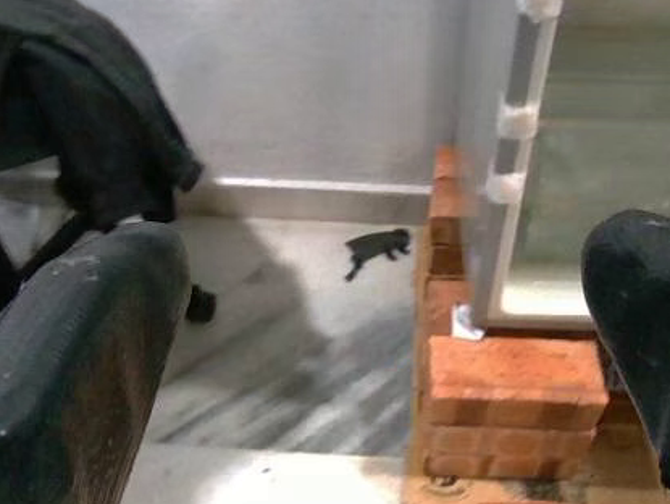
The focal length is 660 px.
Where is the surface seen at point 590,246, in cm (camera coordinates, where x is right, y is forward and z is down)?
(3.9, 10.0, -0.1)

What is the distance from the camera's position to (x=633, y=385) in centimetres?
8.9

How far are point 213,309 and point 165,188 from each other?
0.360m

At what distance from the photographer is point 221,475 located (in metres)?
0.898

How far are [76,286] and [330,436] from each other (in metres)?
0.896

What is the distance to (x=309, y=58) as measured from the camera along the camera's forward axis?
103.8 cm

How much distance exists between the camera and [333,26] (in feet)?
3.260

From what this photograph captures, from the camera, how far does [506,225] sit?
0.678m

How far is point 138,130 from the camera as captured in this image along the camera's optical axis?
0.727 m

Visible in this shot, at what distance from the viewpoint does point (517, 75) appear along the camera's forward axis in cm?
55.0

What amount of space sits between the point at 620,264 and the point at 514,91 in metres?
0.505

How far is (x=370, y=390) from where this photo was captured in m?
0.981

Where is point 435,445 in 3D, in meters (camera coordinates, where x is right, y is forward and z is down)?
(0.124, 0.822, 0.239)

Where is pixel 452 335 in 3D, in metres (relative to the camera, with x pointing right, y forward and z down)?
(0.144, 0.808, 0.102)

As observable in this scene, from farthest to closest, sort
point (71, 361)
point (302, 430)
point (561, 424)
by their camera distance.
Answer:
point (302, 430)
point (561, 424)
point (71, 361)

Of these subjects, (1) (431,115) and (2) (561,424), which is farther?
(1) (431,115)

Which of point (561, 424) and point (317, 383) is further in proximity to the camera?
point (317, 383)

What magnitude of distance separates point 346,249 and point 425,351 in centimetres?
37.4

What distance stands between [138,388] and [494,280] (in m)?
0.688

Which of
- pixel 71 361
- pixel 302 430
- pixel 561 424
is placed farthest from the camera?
pixel 302 430

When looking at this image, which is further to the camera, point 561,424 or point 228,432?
point 228,432

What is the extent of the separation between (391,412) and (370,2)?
604mm

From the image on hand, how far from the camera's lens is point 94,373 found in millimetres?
68
